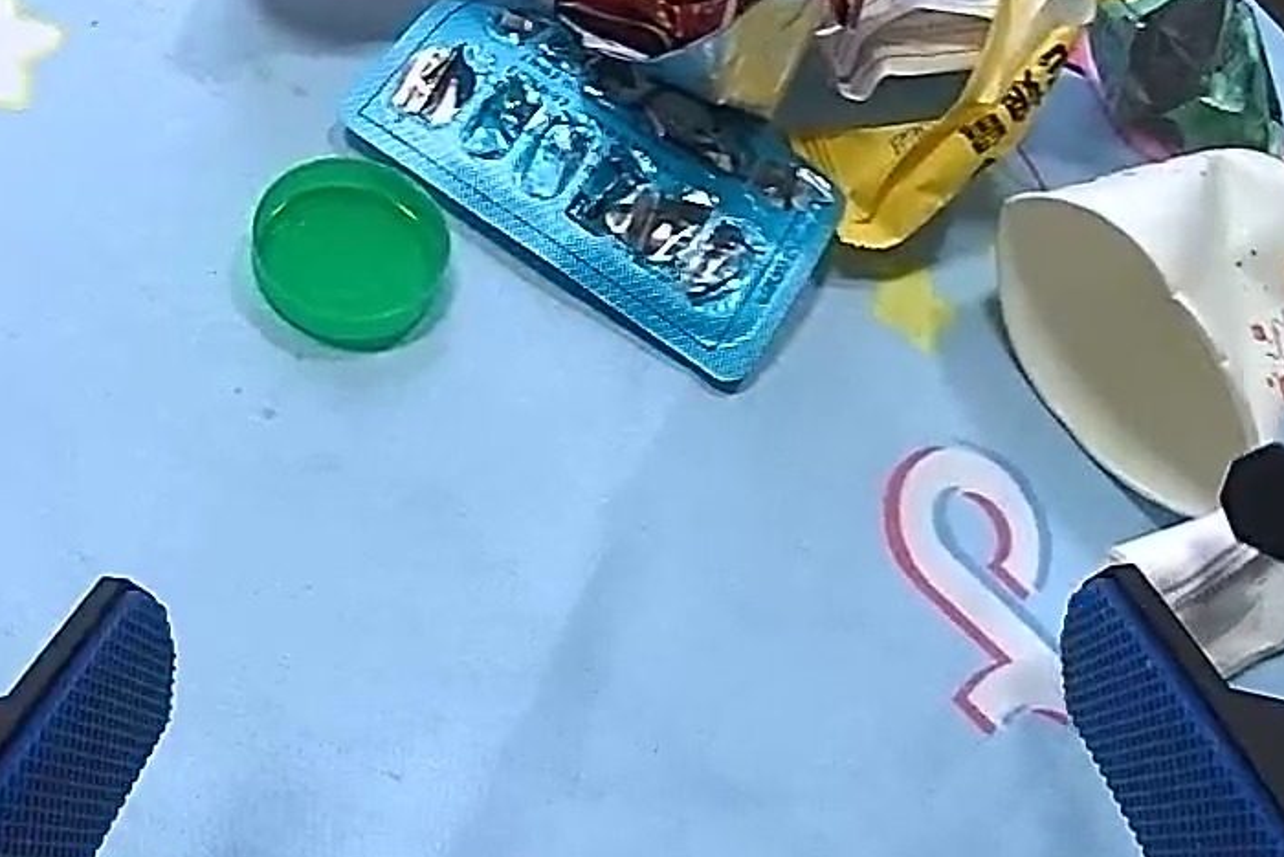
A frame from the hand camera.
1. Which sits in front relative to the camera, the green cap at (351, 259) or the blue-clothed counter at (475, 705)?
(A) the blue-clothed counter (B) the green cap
(A) the blue-clothed counter
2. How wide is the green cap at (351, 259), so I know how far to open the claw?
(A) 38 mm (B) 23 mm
(A) 38 mm
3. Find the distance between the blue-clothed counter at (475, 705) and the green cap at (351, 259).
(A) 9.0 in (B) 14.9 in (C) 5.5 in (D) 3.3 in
(D) 3.3 in
